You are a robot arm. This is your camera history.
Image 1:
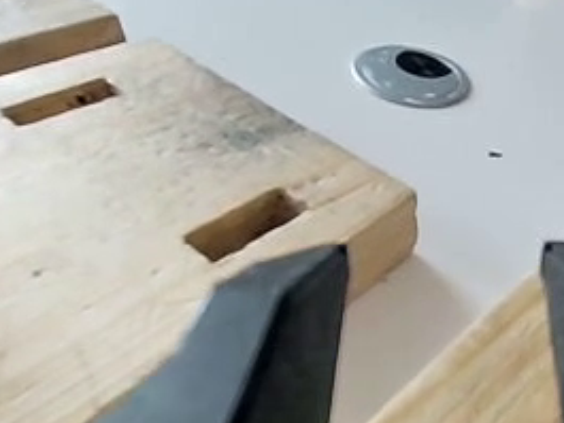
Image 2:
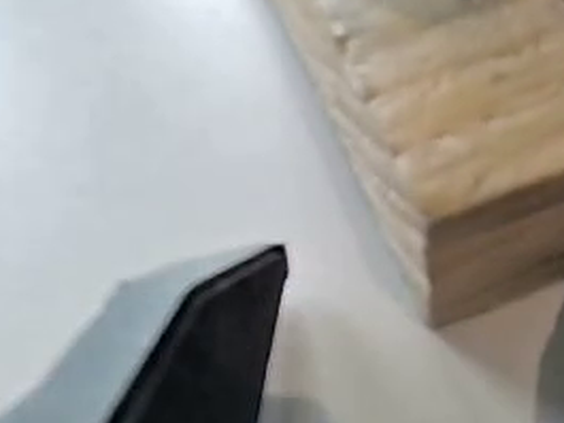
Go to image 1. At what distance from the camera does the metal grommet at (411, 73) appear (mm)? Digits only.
315

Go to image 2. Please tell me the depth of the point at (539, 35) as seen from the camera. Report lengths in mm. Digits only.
88

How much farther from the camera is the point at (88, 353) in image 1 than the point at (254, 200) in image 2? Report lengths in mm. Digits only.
38

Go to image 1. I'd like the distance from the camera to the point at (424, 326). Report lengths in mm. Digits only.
190

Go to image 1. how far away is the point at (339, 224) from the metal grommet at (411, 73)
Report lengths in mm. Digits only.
151

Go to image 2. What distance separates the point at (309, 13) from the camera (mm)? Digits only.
109

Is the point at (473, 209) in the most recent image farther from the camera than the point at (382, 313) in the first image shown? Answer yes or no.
no

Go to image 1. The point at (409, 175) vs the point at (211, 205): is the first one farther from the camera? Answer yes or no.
yes

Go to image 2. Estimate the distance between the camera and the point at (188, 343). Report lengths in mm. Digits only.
72

